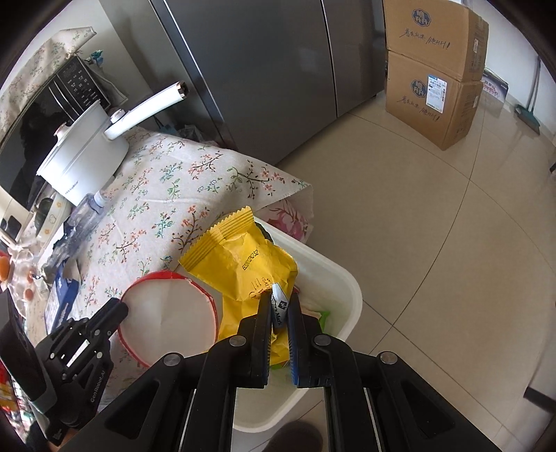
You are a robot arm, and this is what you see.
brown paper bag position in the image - brown paper bag not found
yellow snack bag pixel - (x=250, y=267)
